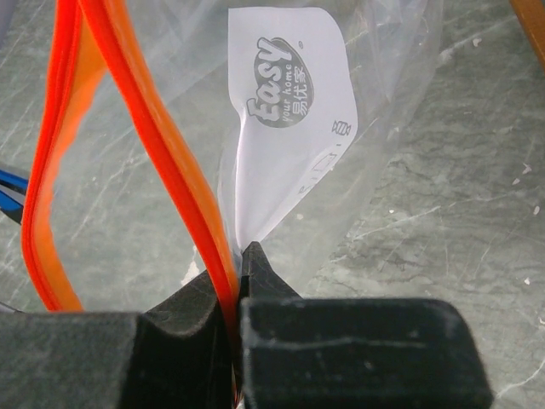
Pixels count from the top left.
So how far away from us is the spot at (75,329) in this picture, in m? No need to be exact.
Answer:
0.03 m
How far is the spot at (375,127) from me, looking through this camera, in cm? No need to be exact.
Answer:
40 cm
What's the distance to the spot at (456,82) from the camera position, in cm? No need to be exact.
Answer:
40 cm
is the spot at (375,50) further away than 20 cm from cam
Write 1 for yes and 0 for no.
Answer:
1
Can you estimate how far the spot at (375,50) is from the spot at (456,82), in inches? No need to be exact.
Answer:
4 in
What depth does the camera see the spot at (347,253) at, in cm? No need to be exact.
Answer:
40 cm
